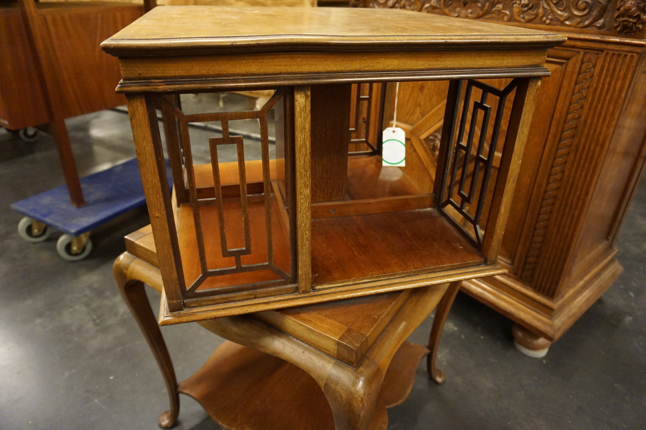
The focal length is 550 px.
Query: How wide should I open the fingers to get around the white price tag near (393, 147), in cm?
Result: Maybe 3.3 cm.
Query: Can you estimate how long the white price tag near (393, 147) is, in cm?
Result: My estimate is 5.2 cm.
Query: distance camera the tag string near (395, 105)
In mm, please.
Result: It's 780 mm away.
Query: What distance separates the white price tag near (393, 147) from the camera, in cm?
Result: Roughly 75.4 cm from the viewpoint.
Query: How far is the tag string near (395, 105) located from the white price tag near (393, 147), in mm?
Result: I get 67 mm.
